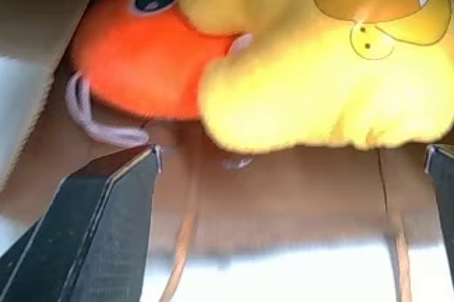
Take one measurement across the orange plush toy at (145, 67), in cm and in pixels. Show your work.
True size ≈ 5.4 cm
Opposite edges: (93, 4), (187, 119)
Apparent size = √((187 - 93)² + (119 - 4)²) = 149 px
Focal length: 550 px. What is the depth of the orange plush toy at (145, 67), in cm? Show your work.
Distance = focal length × true size / apparent size = 550 × 5.4 / 149 = 19.9 cm
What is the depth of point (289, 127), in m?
0.17
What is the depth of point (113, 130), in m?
0.21
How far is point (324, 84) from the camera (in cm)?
16.5
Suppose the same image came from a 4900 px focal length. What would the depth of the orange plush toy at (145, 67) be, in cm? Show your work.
Distance = focal length × true size / apparent size = 4900 × 5.4 / 149 = 177.6 cm
